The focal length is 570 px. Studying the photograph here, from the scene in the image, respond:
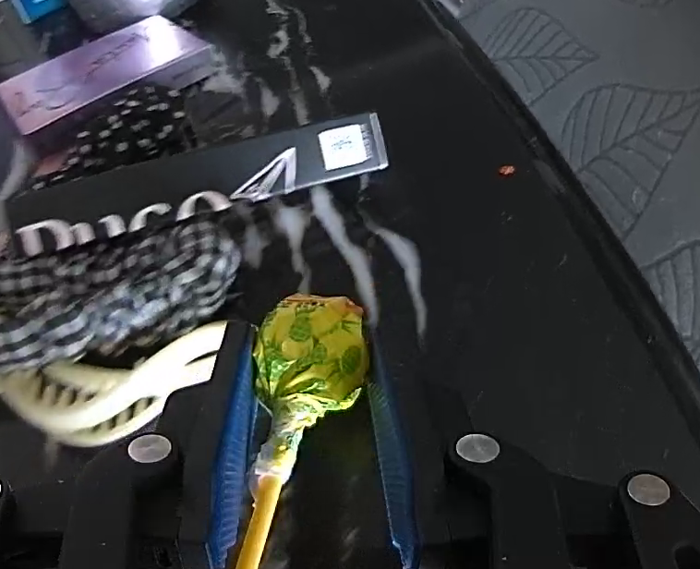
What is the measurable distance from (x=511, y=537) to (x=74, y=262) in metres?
0.141

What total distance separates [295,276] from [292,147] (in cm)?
4.1

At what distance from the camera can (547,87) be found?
369 mm

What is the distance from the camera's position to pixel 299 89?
221 mm

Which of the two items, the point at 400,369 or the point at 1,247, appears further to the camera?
the point at 1,247

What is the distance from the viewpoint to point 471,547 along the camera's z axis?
2.72 inches

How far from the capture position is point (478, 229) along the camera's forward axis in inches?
6.95

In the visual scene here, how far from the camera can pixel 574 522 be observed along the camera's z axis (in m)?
0.070

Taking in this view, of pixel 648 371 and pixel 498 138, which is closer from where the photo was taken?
pixel 648 371

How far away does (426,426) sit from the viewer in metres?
0.088

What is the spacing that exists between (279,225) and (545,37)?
0.937ft

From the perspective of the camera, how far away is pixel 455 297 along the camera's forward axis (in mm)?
166

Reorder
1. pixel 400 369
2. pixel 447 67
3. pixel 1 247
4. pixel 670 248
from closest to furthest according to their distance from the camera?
pixel 400 369 < pixel 1 247 < pixel 447 67 < pixel 670 248

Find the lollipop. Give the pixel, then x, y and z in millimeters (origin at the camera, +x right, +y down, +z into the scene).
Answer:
(312, 357), at (-7, 14, 111)

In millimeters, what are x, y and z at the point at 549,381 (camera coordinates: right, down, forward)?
(55, 28, 149)

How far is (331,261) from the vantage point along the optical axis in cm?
17.8

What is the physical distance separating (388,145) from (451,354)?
8.2 cm

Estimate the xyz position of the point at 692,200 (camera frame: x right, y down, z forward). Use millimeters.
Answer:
(193, -39, 276)
